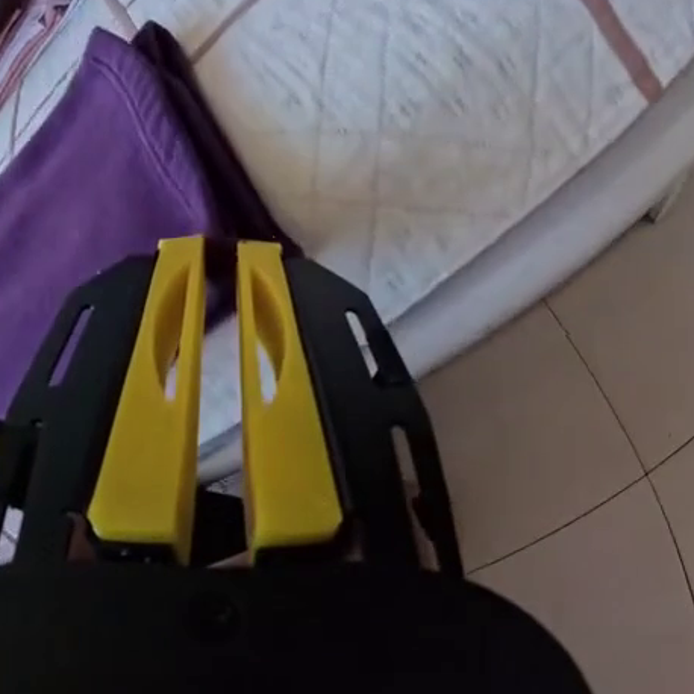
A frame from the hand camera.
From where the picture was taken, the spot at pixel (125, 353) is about 7.6 centimetres away.
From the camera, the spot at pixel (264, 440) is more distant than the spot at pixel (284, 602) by 2.2 centimetres.
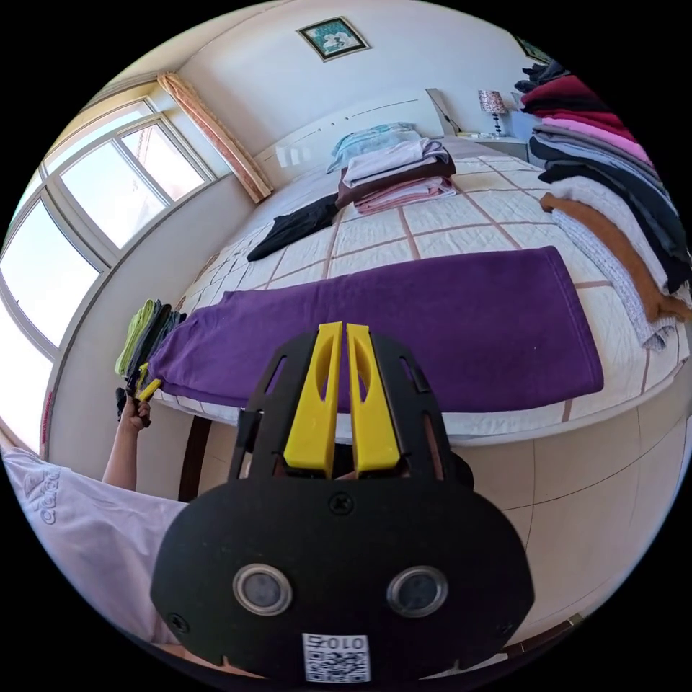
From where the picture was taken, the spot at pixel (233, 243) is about 97.1 centimetres away.
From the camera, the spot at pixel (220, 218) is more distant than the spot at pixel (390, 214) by 74.8 centimetres.
